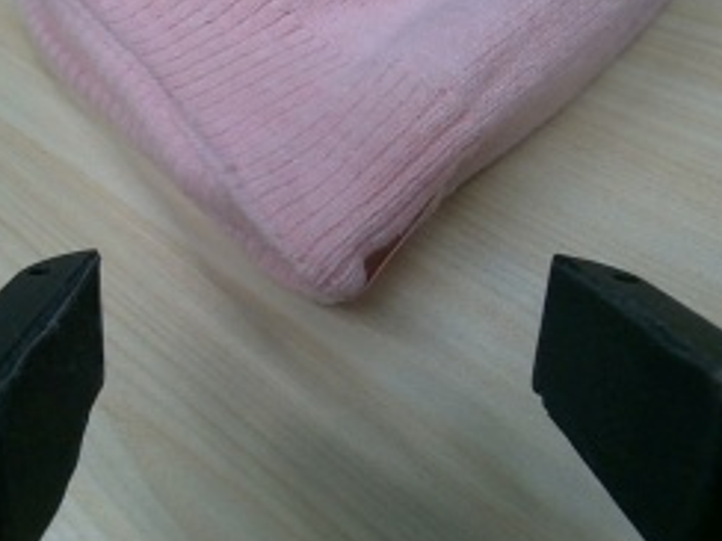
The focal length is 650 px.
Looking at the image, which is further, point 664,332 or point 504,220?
point 504,220

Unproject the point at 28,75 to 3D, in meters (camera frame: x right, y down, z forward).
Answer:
(-0.097, -0.057, 0.173)

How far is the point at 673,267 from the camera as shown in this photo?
0.14 metres

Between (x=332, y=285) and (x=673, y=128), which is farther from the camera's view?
(x=673, y=128)

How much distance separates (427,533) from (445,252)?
0.188ft

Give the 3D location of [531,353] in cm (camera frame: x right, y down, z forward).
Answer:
(3.3, 1.6, 13.7)

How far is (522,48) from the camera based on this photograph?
0.14 m

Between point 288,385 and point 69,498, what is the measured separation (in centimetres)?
5.0

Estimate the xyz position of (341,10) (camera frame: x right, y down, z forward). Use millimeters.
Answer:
(-5, -63, 155)

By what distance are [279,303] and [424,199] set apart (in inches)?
1.51

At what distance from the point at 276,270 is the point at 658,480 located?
82mm

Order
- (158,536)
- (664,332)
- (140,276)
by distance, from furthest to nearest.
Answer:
(140,276)
(158,536)
(664,332)

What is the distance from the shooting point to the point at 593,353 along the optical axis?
0.295 feet

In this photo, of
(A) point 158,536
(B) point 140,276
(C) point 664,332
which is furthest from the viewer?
(B) point 140,276

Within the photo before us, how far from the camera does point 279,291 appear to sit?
0.14 metres

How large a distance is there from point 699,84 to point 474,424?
0.319 feet

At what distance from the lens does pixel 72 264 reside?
0.08 meters

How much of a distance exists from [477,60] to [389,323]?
0.189 ft

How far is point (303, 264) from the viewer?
0.413 feet

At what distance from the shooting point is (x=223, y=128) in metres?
0.14

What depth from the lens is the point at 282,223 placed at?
12.6 centimetres

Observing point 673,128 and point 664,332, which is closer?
point 664,332

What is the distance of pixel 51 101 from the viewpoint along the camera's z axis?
169 millimetres
